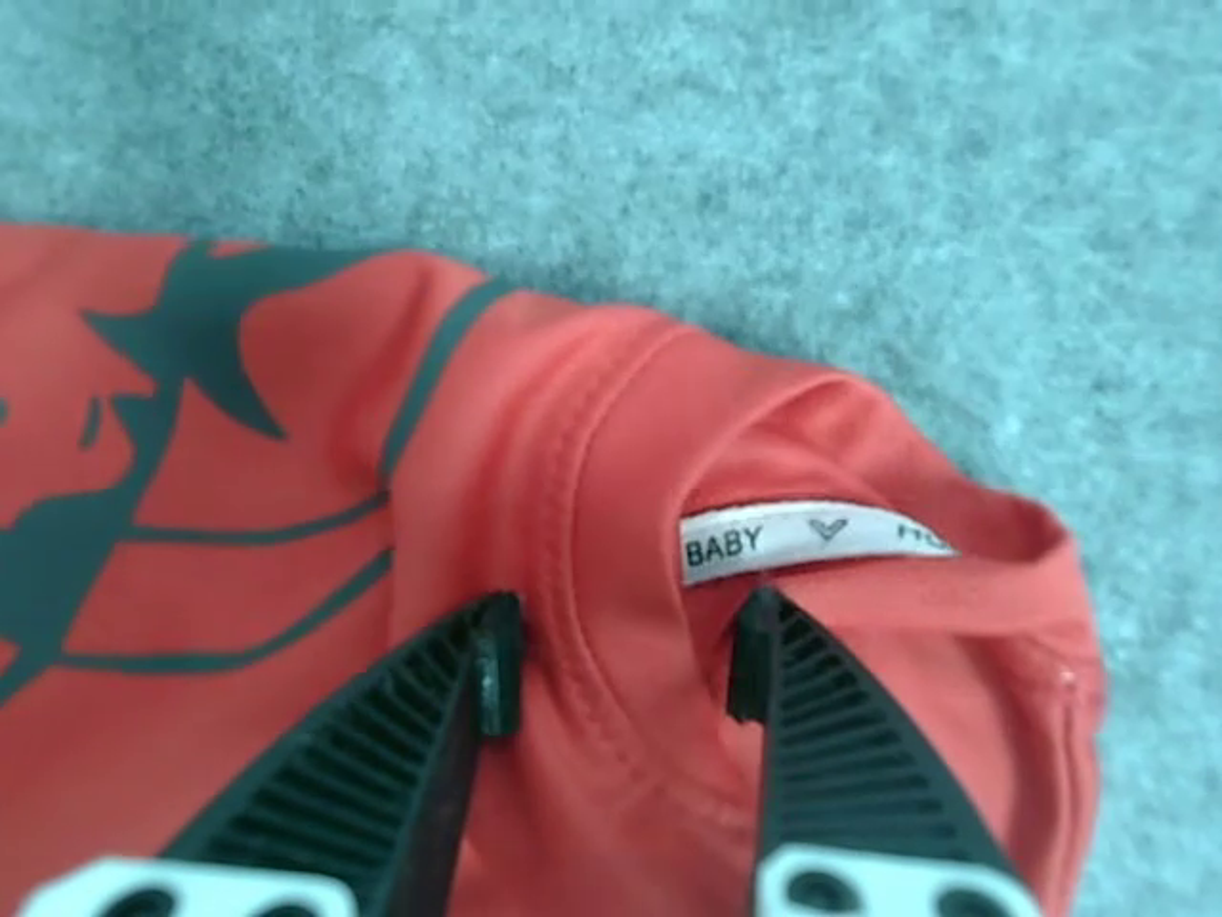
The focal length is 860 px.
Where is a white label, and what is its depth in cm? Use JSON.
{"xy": [841, 535], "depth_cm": 12.3}
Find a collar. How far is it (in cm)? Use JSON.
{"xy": [764, 459], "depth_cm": 12.5}
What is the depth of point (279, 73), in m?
0.150
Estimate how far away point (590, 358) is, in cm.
12.6
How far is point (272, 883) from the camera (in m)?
0.071
